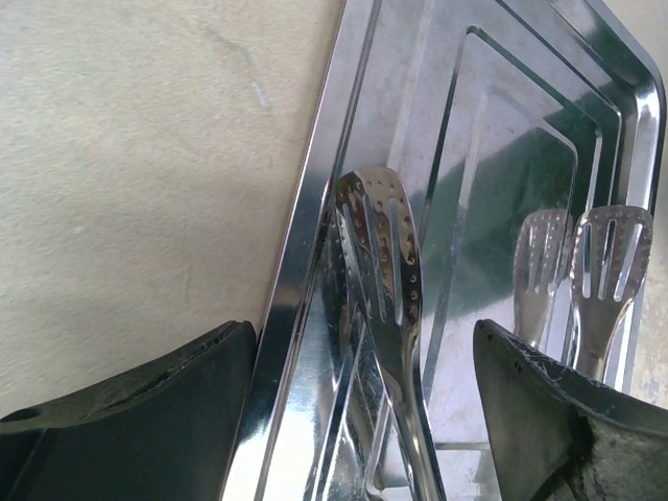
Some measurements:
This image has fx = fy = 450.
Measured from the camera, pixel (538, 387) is 8cm away.
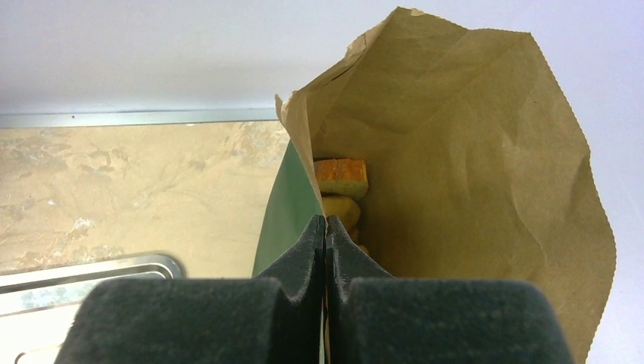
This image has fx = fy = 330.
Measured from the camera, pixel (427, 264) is 21cm away.
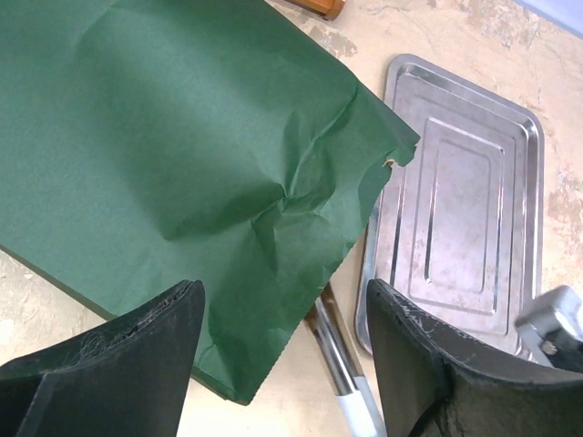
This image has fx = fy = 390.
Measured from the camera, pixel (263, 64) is 23cm away.
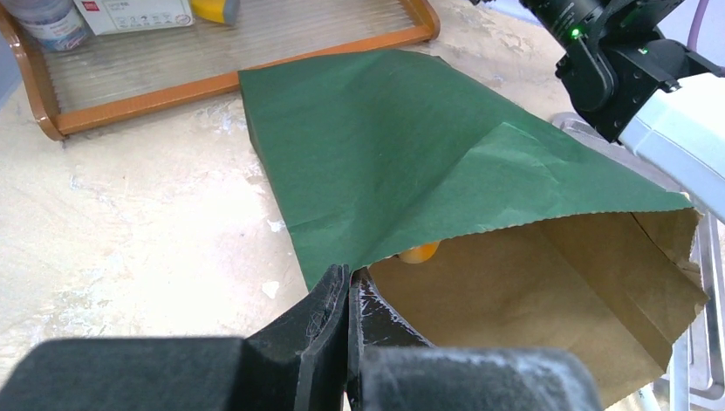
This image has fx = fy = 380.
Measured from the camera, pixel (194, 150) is 43cm away.
